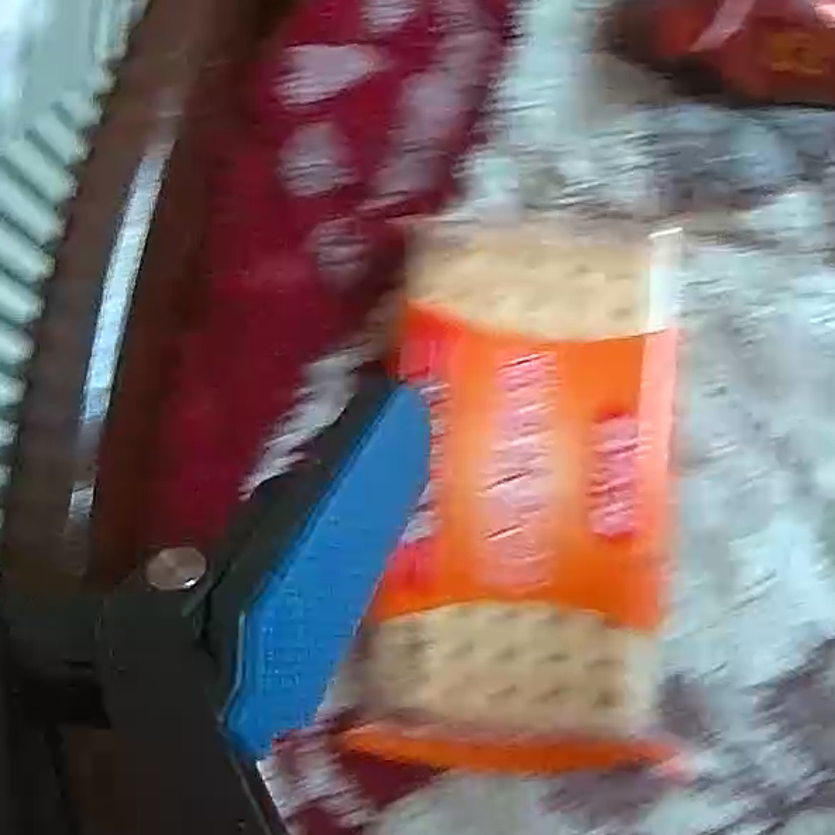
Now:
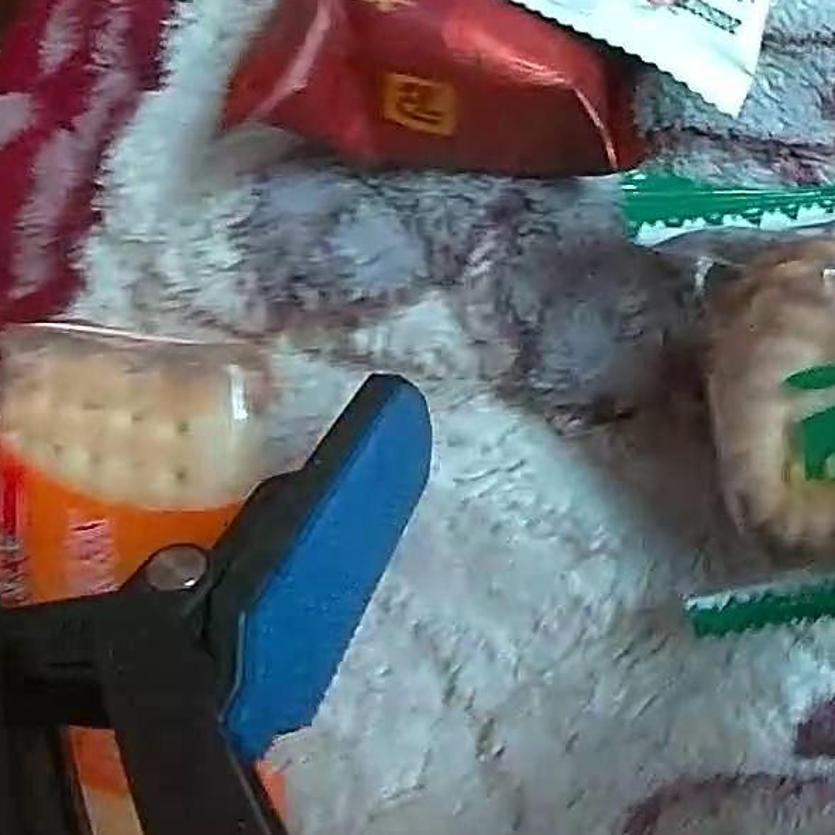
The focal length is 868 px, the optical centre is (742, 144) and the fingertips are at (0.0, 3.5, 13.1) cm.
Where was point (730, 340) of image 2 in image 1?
out of view
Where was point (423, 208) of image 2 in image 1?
[789, 128]
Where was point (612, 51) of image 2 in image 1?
out of view
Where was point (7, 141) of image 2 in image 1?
[355, 82]
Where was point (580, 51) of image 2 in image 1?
out of view
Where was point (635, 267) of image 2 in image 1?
out of view
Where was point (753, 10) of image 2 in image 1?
out of view
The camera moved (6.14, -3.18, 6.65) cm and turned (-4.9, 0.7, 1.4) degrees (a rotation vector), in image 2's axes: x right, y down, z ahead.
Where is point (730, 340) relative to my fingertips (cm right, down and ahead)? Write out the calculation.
Match in image 1: out of view, so can't triangulate
Depth ≈ 11.9 cm
Right of the camera = (x - centre x) × depth / focal length = (730 - 742) × 11.9 / 868 = -0.2 cm
Down from the camera = (y - centre y) × depth / focal length = (340 - 144) × 11.9 / 868 = 2.7 cm
From the fingertips = (right, down, depth) - fingertips = (-0.2, 2.7, 11.9) - (0.0, 3.5, 13.1) = (-0.2, -0.8, -1.2) cm
Between the fingers? maybe
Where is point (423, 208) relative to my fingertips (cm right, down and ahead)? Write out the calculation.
Match in image 1: (789, 128)
Lens distortion: small
With the camera's turn undone = (789, 128) rotated by (4.9, -0.7, -1.4) degrees = (777, 52)
Disparity in x = 777 - 423 = 354 px
Pixels from centre = 777 - 742 = 35 px
Depth = (focal length × move right - pixels from centre × move ahead) / disparity = (868 × 6.14 - 35 × 6.65) / 354 = (5329.52 - 232.75) / 354 = 5096.77 / 354 = 14.4 cm
Right of the camera ≈ -5.6 cm
Down from the camera ≈ 1.1 cm
From the fingertips = (right, down, depth) - fingertips = (-5.6, 1.1, 14.4) - (0.0, 3.5, 13.1) = (-5.6, -2.4, 1.3) cm
Between the fingers? no
